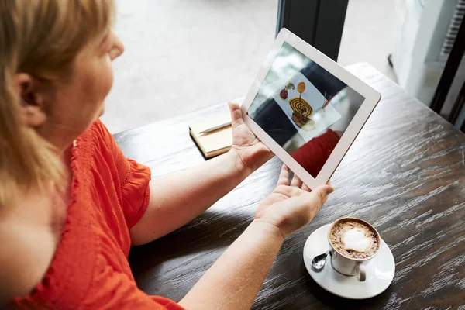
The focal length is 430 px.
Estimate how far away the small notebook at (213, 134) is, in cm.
104.2
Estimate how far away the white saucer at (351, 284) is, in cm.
75.0
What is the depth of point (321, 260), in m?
0.766
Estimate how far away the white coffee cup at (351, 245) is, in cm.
73.9
